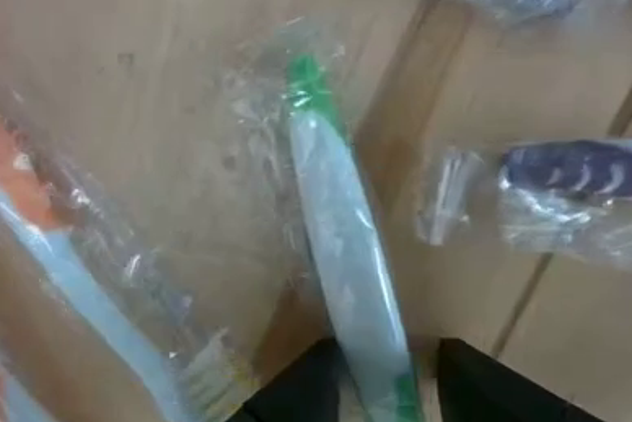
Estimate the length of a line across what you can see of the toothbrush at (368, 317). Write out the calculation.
Physical span ≈ 1.2 cm
Opposite edges: (334, 327), (397, 309)
Span in the image = √((397 − 334)² + (327 − 309)²) = 66 px
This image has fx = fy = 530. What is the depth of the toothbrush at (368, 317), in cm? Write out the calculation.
Distance from the camera = focal length × physical span ÷ span in the image = 530 × 1.2 ÷ 66 = 9.6 cm
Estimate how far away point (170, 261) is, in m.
0.102
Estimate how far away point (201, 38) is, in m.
0.095
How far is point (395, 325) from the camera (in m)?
0.100
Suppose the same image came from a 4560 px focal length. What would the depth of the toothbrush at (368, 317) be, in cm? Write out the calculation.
Distance from the camera = focal length × physical span ÷ span in the image = 4560 × 1.2 ÷ 66 = 82.9 cm
